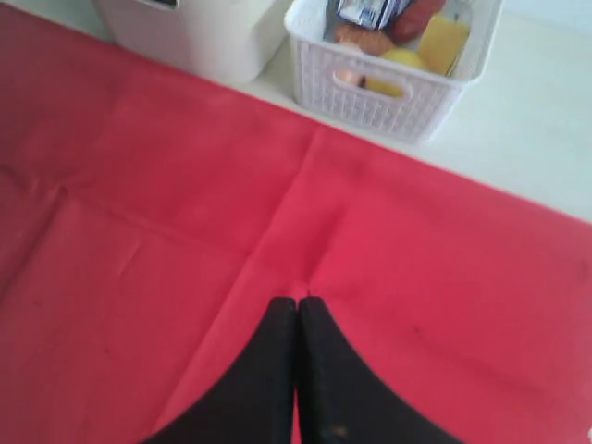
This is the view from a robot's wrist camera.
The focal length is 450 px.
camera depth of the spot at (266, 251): 33 cm.
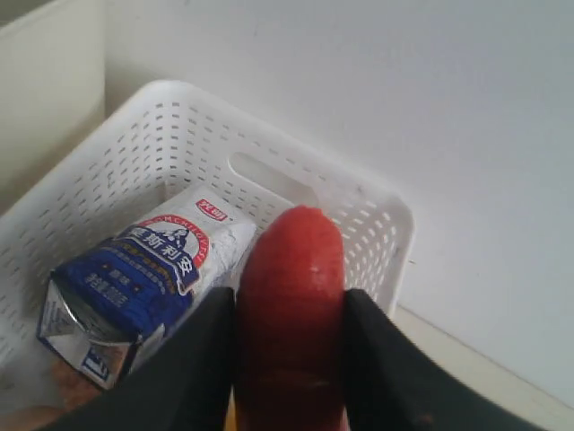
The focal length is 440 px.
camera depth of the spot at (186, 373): 7 cm.
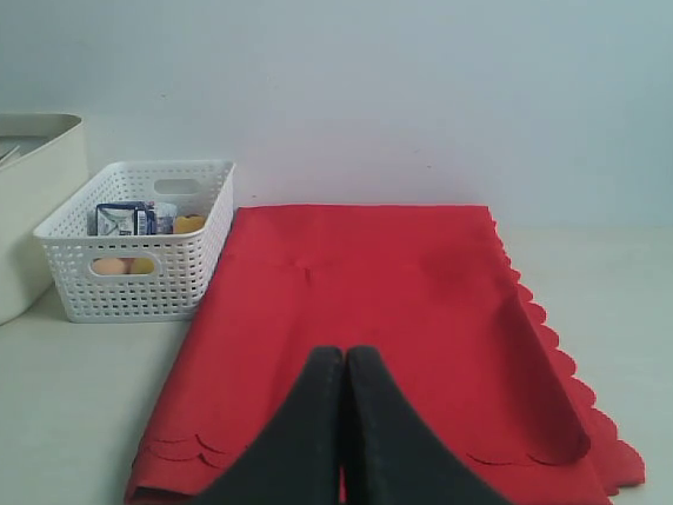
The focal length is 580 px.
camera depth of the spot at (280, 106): 65 cm.
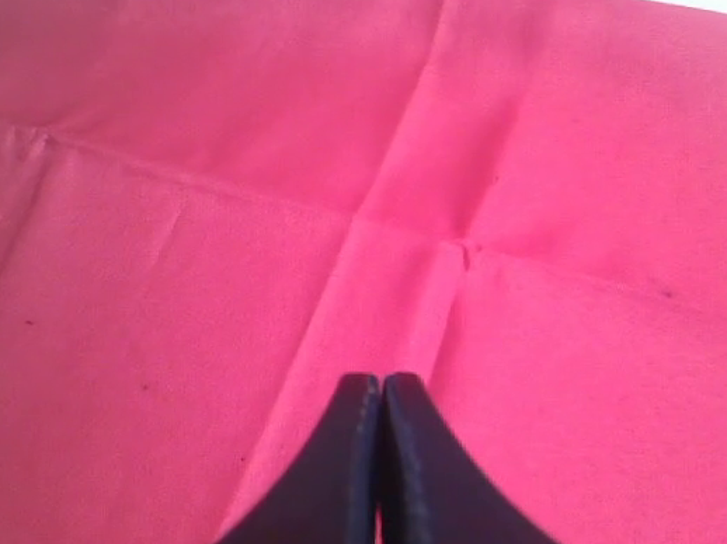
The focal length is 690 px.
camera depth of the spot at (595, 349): 26 cm.
